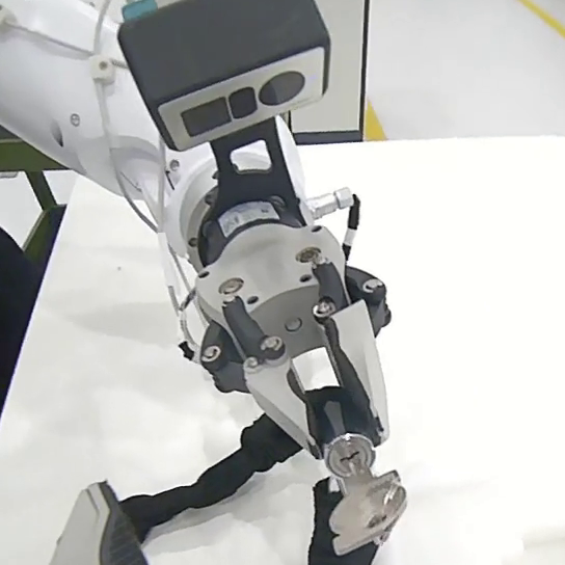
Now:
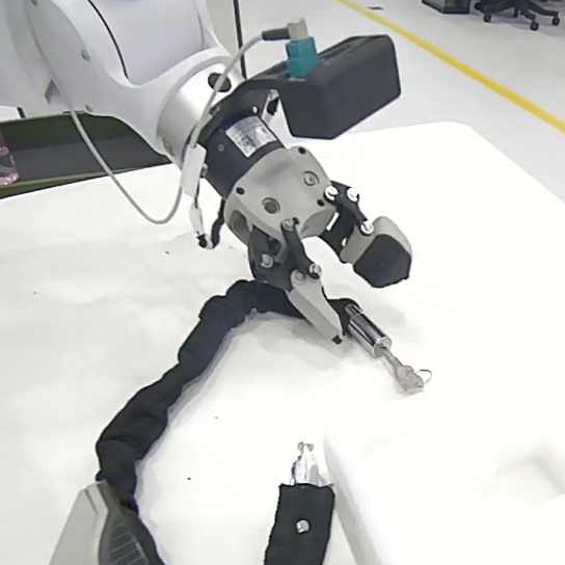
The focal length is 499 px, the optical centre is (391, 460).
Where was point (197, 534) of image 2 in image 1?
[224, 547]
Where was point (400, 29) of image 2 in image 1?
[535, 7]
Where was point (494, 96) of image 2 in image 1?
out of view
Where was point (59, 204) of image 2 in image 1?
hidden
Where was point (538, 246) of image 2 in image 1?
out of view
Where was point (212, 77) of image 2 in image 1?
moved
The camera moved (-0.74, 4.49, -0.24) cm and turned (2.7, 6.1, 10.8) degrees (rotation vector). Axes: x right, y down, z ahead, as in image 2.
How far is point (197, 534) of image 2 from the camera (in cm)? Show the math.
Match in image 1: (224, 547)
Lens distortion: small
Corrected for the turn = (224, 547) rotated by (-2.7, -6.1, -10.8) degrees = (184, 612)
Parallax in y = 612 - 534 = 78 px
Pixels from centre = 612 - 460 = 152 px
Depth = (focal length * move down - pixels from centre * move ahead) / parallax = (499 * 4.49 - 152 * (-0.24)) / 78 = (2240.51 - (-36.48)) / 78 = 2276.99 / 78 = 29.2 cm
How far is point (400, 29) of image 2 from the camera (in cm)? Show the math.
Match in image 1: (535, 7)
Lens distortion: too large to triangulate
Depth ≈ 335.4 cm
